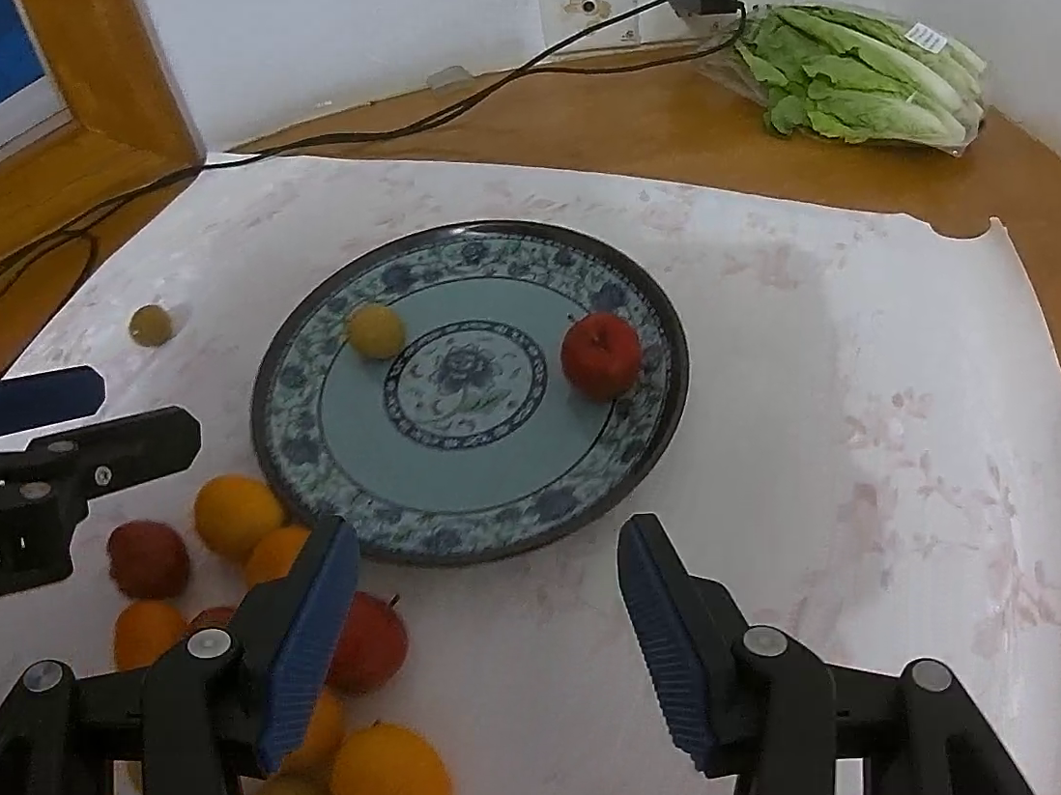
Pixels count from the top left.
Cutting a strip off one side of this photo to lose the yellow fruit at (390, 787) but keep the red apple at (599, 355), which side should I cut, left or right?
Left.

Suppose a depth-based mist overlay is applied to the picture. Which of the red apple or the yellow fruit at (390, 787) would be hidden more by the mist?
The red apple.

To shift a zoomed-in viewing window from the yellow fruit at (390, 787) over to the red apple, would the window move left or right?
Right.

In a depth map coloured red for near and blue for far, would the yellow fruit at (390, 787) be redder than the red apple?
Yes.

